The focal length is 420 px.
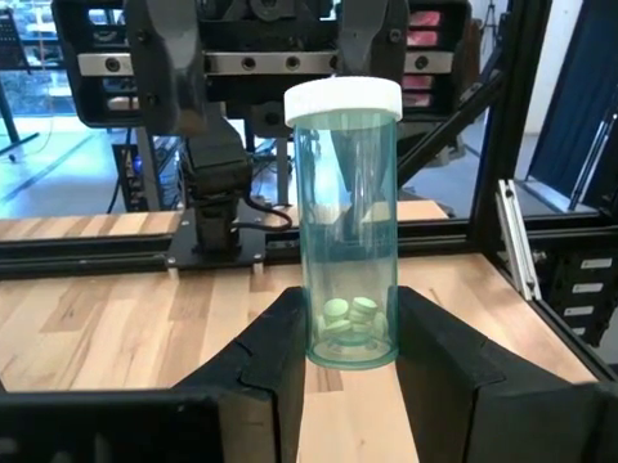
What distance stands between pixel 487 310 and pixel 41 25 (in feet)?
13.55

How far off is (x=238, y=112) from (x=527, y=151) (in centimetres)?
372.3

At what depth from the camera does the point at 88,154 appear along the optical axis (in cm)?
348.3

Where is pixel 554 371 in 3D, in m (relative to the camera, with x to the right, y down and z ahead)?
(0.228, 0.130, 0.385)

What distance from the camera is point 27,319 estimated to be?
453 millimetres

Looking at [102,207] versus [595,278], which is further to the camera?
[102,207]

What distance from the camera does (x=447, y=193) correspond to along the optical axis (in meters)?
2.56

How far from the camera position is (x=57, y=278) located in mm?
525

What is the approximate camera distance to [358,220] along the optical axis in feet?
0.31

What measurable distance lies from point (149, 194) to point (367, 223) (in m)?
1.84

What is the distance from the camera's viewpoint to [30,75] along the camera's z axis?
3505mm

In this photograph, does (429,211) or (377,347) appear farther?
(429,211)

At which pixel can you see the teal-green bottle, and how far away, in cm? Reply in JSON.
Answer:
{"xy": [343, 238], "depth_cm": 9.4}

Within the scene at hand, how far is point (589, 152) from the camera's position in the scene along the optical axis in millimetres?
2511

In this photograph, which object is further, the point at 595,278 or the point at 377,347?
the point at 595,278

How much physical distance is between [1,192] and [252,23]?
3.28 metres

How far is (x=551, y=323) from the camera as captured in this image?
44.4 centimetres

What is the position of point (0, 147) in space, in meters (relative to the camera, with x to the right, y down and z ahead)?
(-2.577, -0.704, 3.443)
